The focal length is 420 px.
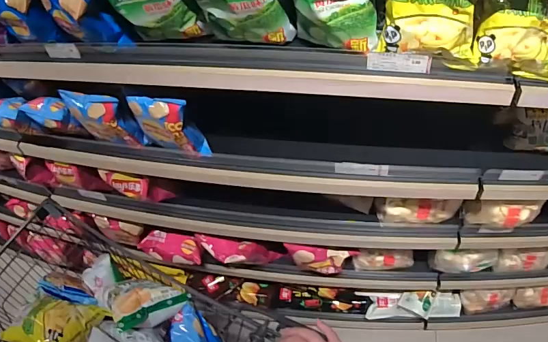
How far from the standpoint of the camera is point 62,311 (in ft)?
2.395

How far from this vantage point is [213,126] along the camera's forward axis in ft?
6.676

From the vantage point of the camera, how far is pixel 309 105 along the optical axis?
1.942 metres

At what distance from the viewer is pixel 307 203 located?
3.417 ft

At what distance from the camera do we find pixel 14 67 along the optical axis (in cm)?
94.0

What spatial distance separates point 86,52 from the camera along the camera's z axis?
0.767 meters

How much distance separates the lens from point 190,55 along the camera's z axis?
749 millimetres

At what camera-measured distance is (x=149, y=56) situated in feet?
2.508
